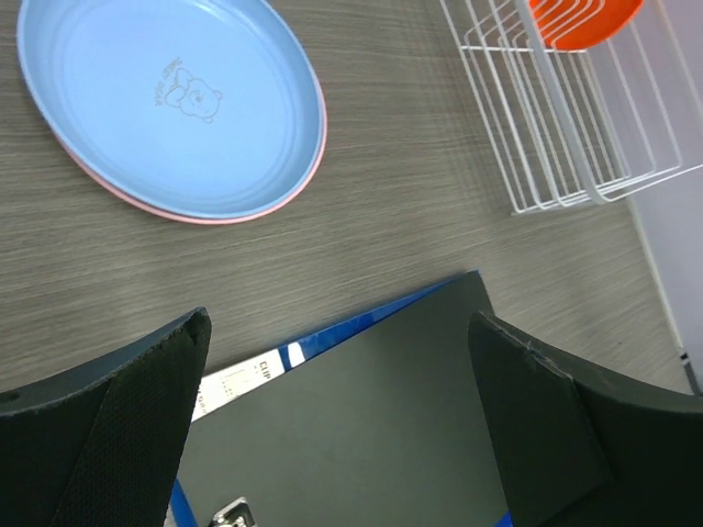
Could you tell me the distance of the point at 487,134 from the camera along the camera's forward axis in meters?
0.50

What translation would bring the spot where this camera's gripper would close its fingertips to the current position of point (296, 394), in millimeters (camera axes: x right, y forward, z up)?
(-37, 161, -74)

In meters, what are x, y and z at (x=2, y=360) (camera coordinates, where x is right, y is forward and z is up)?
(-0.198, 0.242, -0.054)

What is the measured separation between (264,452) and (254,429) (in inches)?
0.68

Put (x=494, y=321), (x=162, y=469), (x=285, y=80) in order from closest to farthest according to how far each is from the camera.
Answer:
(x=162, y=469) → (x=494, y=321) → (x=285, y=80)

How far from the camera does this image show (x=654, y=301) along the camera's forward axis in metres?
0.61

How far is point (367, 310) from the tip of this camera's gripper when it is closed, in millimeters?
222

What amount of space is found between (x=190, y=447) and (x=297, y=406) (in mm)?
75

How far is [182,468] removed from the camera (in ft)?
0.87

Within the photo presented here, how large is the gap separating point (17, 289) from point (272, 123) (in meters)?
0.21

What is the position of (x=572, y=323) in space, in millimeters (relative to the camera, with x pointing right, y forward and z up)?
(261, 508, -68)

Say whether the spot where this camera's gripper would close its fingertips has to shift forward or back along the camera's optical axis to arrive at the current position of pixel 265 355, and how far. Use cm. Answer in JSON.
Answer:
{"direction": "forward", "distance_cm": 15.4}

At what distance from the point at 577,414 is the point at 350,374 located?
0.26 metres

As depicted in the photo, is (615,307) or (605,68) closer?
(615,307)

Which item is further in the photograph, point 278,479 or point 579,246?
point 579,246

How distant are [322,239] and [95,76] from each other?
0.20m

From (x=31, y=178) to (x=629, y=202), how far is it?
716mm

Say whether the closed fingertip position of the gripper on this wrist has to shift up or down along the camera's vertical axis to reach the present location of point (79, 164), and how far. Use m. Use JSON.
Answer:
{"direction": "up", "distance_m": 0.080}

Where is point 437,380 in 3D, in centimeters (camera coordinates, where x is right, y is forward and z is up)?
(7.4, 37.7, -10.0)

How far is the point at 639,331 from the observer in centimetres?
57.9

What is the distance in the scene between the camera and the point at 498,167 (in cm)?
49.6

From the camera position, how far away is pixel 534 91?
1.852 feet

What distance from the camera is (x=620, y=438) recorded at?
0.07 m

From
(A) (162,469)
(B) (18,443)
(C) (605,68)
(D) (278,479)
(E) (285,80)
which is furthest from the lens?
(C) (605,68)

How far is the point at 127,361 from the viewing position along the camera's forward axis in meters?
0.10

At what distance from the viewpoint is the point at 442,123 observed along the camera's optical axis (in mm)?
464

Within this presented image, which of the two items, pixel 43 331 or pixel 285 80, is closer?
pixel 43 331
